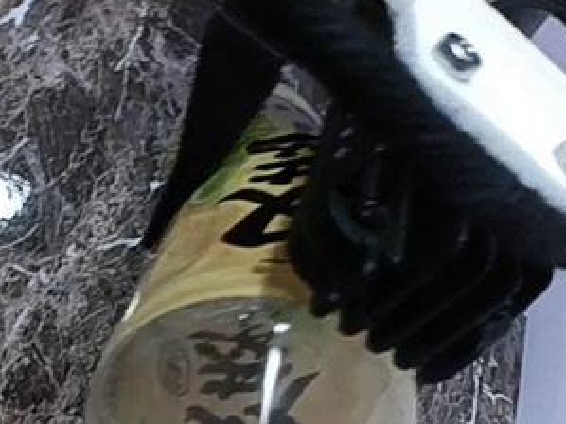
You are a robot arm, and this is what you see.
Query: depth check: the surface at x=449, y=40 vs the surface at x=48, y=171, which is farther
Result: Comparing the surface at x=48, y=171 and the surface at x=449, y=40, the more distant object is the surface at x=48, y=171.
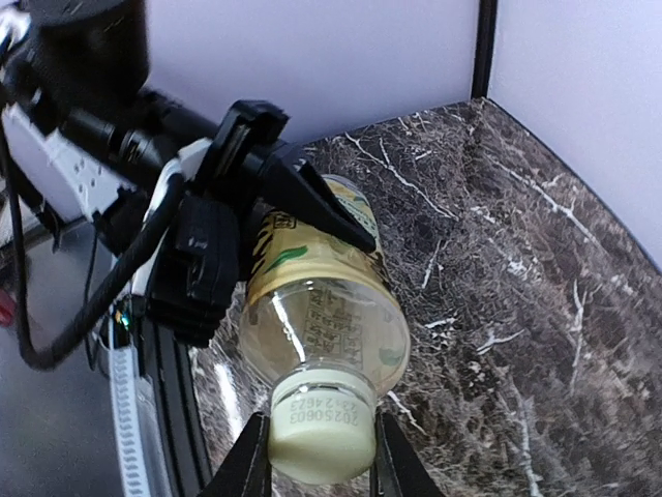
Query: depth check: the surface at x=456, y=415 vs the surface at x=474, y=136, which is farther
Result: Comparing the surface at x=474, y=136 and the surface at x=456, y=415, the more distant object is the surface at x=474, y=136.
